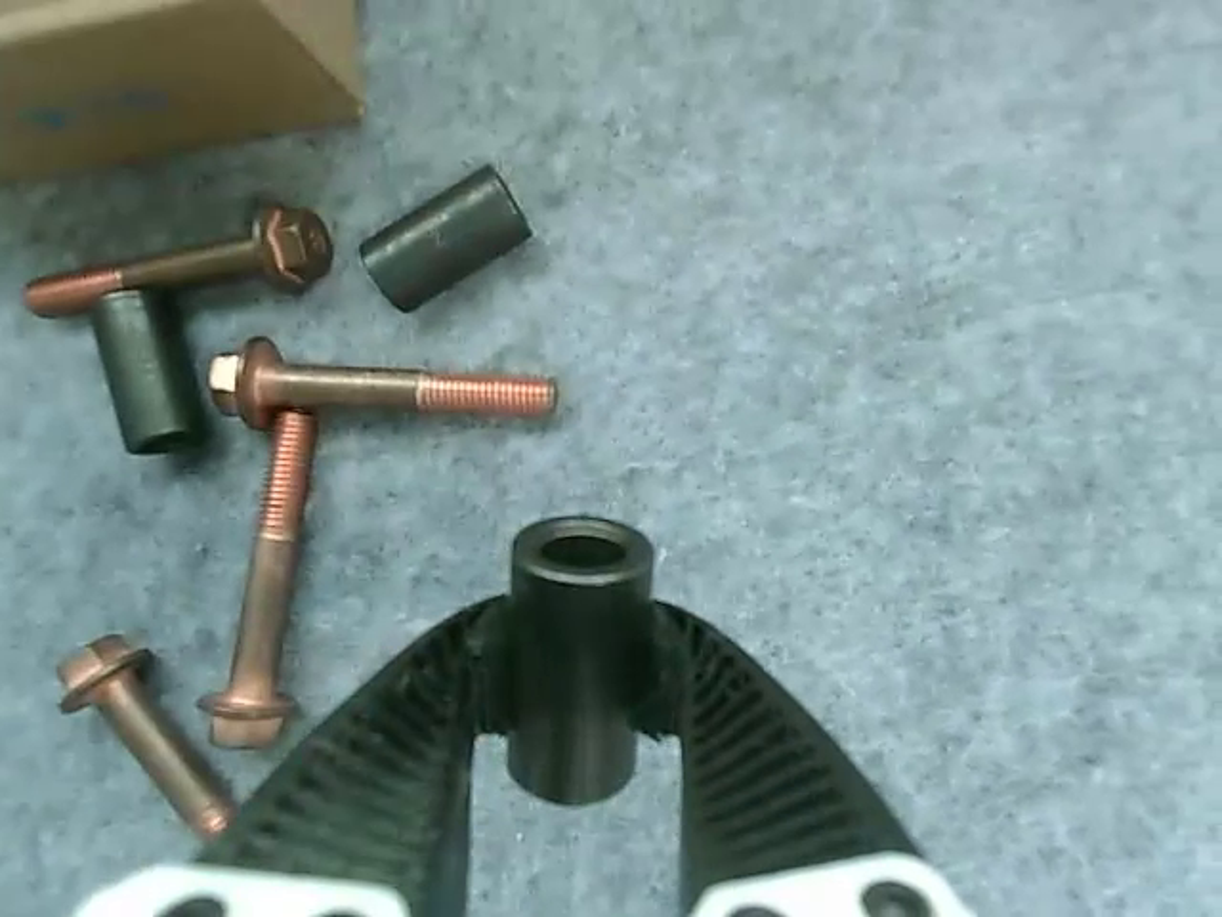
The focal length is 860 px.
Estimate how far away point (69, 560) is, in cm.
20.6
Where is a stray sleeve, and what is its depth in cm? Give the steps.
Position in the image: (443, 237)
Edge pixels: (377, 283), (513, 197)
Apparent size = √((513 - 377)² + (283 - 197)²) = 161 px
Real size ≈ 3.4 cm
Depth = focal length · real size / apparent size = 860 · 3.4 / 161 = 18.2 cm
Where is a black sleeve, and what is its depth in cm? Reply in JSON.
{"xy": [577, 669], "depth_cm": 10.7}
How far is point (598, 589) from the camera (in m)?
0.104
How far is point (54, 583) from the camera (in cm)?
20.6
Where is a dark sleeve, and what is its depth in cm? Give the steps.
Position in the image: (151, 369)
Edge pixels: (128, 292), (171, 452)
Apparent size = √((171 - 128)² + (452 - 292)²) = 166 px
Real size ≈ 3.7 cm
Depth = focal length · real size / apparent size = 860 · 3.7 / 166 = 19.2 cm
